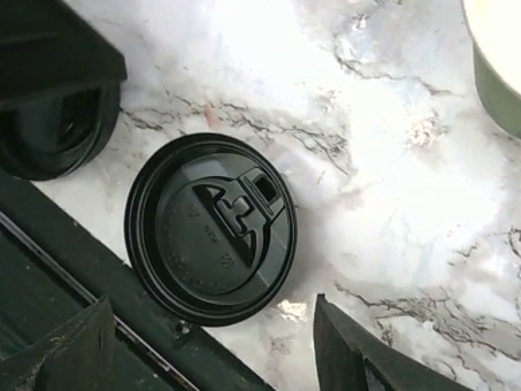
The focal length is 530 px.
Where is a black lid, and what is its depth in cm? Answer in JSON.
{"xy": [210, 212], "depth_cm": 26.4}
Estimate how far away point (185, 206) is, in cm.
27.1
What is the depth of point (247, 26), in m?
0.262
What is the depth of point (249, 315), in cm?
24.6
